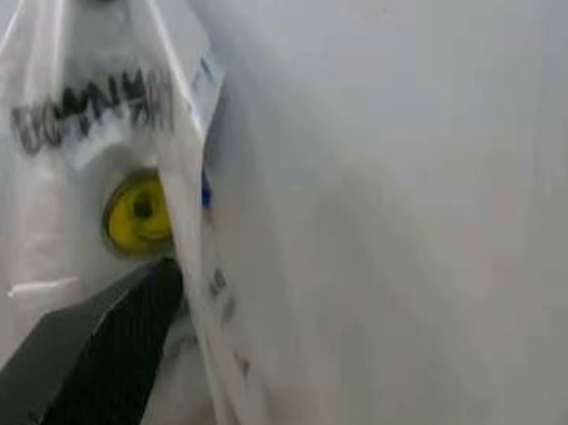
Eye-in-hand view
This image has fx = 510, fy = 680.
Need depth of the spot at pixel column 302, row 3 from the camera. (in inches) 18.7 inches.
How far off is the spot at pixel column 197, row 236 from whoever took this picture? (in inches) 15.3 inches.
What's the straight distance from the spot at pixel column 83, row 74 over to the spot at pixel column 197, row 236? (in inches) 6.9 inches.
Are the camera and the spot at pixel column 478, row 383 more than 30 inches apart? No.
how far the spot at pixel column 399, row 263 from the spot at pixel column 99, row 246
(in inches) 11.5 inches.
How far is the spot at pixel column 91, row 16 from me, looking through this camera? (in inches) 18.5 inches.
